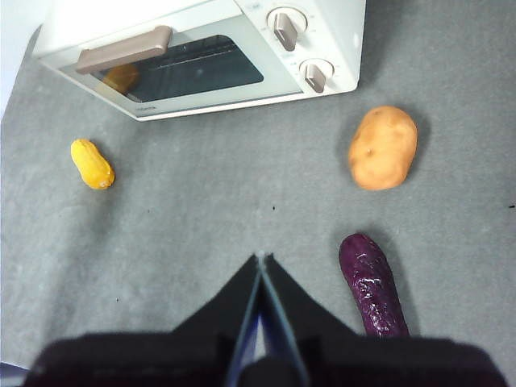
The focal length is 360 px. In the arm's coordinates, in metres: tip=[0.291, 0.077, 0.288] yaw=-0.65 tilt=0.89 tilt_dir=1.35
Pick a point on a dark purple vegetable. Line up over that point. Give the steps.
Dark purple vegetable: at (364, 266)
Spot straight below the gripper: (382, 318)
Gap right in the image ≈ -0.009 m
Gap up in the image ≈ 0.046 m
Image right, in the arm's axes = (cos(yaw), sin(yaw)) = (cos(-0.65), sin(-0.65)) = (0.796, -0.605)
Image up, in the arm's axes = (-sin(yaw), cos(yaw)) = (0.605, 0.796)
Move = gap right · image right + gap up · image up = -0.009 · (0.796, -0.605) + 0.046 · (0.605, 0.796) = (0.021, 0.042) m
Goal = tip + move = (0.291, 0.077) + (0.021, 0.042) = (0.312, 0.119) m
Length of the move = √(0.021² + 0.042²) = 0.047 m
Lined up before moving (within 0.02 m)? 0.047 ≥ 0.02, so no
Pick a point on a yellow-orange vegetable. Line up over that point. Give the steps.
Yellow-orange vegetable: at (382, 149)
Spot straight below the gripper: (382, 318)
Gap right in the image ≈ 0.025 m
Gap up in the image ≈ 0.154 m
Image right, in the arm's axes = (cos(yaw), sin(yaw)) = (cos(-0.65), sin(-0.65)) = (0.796, -0.605)
Image up, in the arm's axes = (-sin(yaw), cos(yaw)) = (0.605, 0.796)
Move = gap right · image right + gap up · image up = 0.025 · (0.796, -0.605) + 0.154 · (0.605, 0.796) = (0.113, 0.107) m
Goal = tip + move = (0.291, 0.077) + (0.113, 0.107) = (0.404, 0.184) m
Length of the move = √(0.113² + 0.107²) = 0.156 m
Lined up before moving (within 0.02 m)? 0.156 ≥ 0.02, so no
